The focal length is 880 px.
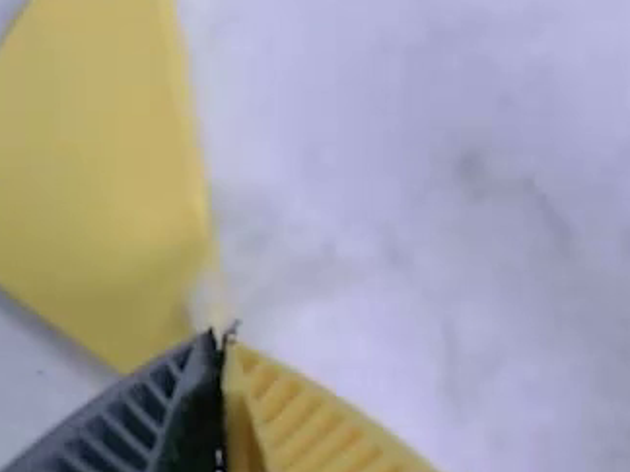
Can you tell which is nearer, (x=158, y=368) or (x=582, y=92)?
(x=158, y=368)

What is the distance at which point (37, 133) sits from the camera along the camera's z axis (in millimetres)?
134

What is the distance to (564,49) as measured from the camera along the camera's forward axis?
0.469ft

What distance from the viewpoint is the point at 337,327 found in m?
0.148

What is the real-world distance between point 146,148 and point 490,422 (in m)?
0.074

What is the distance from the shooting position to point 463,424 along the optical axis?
152 mm

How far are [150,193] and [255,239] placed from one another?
2.0 centimetres

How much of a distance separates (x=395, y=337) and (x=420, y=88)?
0.042m

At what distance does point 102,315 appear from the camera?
0.139 meters

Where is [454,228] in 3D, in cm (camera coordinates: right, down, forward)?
(2.3, -0.1, 14.7)

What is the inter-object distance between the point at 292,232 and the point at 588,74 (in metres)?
0.054

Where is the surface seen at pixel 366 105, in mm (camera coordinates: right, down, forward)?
(8, -21, 143)

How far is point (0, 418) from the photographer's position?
148 millimetres

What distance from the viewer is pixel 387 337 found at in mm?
149

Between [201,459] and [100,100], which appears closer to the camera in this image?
[201,459]

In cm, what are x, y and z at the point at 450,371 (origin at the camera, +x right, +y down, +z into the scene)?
(2.3, 2.3, 15.1)

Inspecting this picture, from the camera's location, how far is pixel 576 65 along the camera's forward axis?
14.4 cm

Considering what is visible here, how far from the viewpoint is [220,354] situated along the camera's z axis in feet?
0.431

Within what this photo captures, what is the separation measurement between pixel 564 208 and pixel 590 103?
0.057 ft

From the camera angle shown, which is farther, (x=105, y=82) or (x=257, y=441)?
(x=105, y=82)
